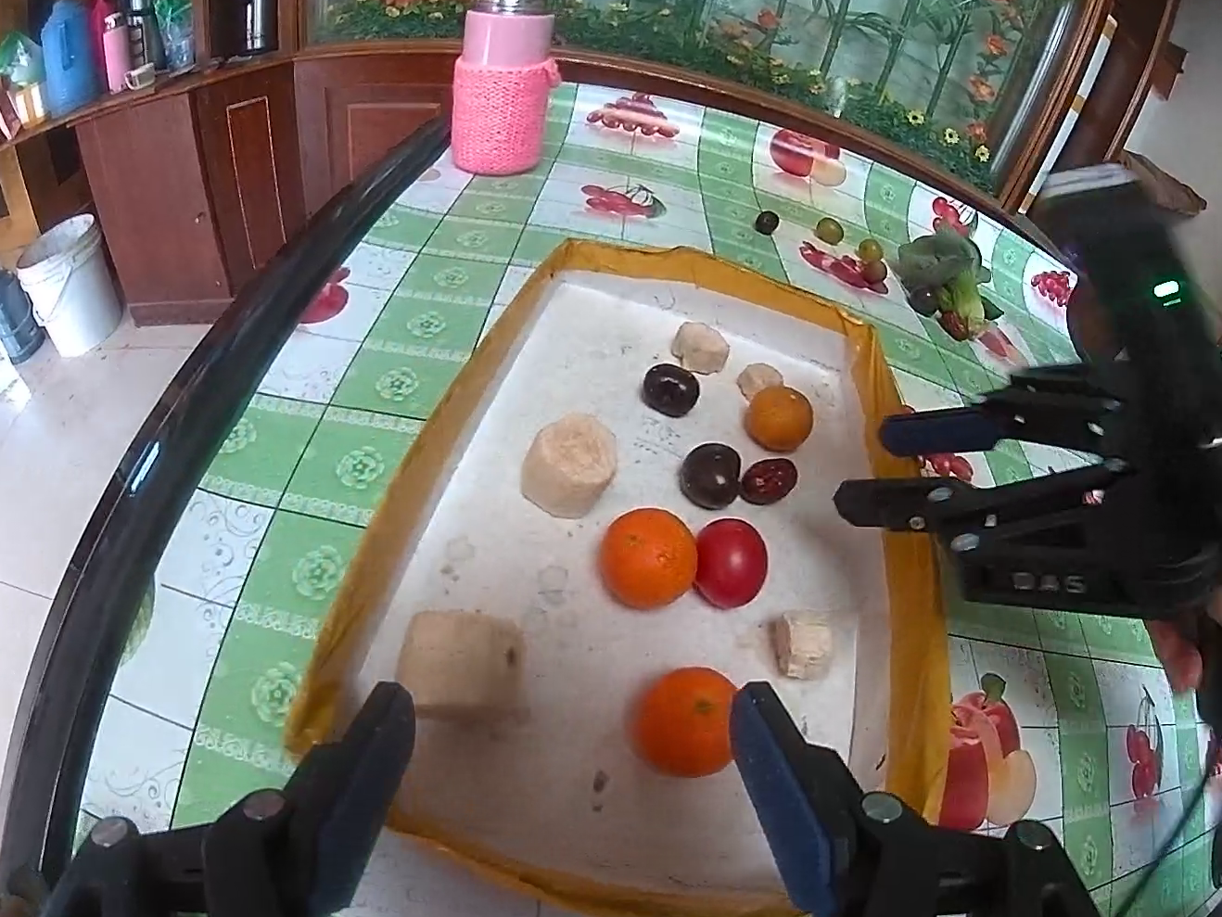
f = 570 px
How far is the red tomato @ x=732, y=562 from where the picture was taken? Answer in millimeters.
198 millimeters
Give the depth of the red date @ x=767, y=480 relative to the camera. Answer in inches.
9.2 inches
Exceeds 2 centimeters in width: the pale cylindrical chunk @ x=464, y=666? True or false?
true
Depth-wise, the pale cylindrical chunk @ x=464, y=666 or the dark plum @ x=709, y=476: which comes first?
the pale cylindrical chunk
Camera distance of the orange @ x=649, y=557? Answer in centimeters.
19.1 centimeters
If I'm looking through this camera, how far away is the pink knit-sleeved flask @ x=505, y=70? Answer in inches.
12.2 inches
